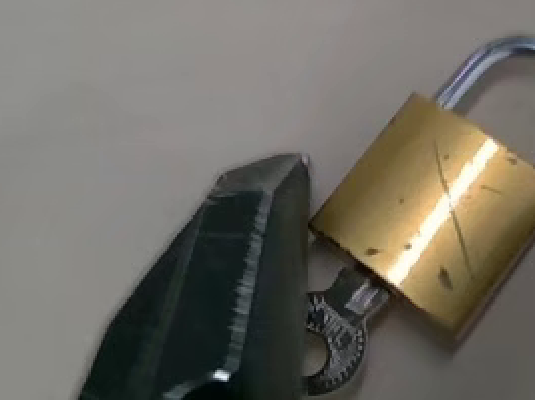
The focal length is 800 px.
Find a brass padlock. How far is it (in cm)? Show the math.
Location: (439, 210)
Edges: (360, 161), (503, 275)
Size in pixels = √((503 - 360)² + (275 - 161)²) = 183 px
Actual size ≈ 2.3 cm
Depth = focal length · actual size / size in pixels = 800 · 2.3 / 183 = 10.1 cm
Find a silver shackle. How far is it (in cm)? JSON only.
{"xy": [489, 55], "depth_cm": 11.2}
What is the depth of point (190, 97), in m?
0.109
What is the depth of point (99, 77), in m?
0.110
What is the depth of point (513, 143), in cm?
11.0
